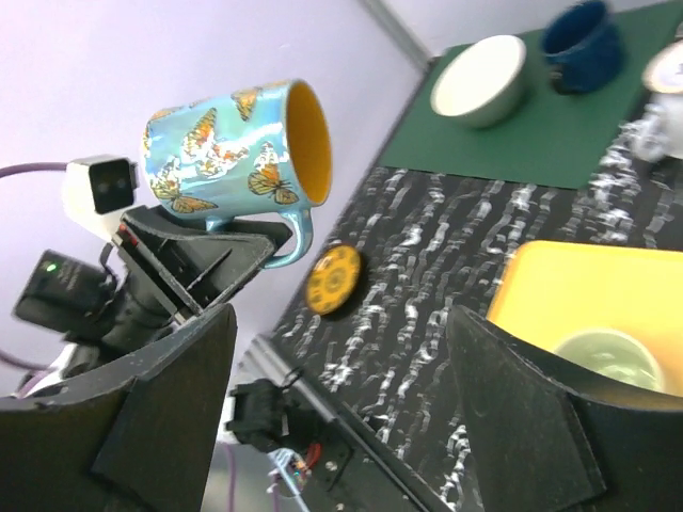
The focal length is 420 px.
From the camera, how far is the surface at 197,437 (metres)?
0.110 metres
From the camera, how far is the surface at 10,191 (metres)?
0.637 metres
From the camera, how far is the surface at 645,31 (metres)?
0.561 metres
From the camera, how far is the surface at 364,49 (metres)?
0.878 metres
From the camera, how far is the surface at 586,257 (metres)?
0.479 metres
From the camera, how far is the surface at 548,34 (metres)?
0.580 metres
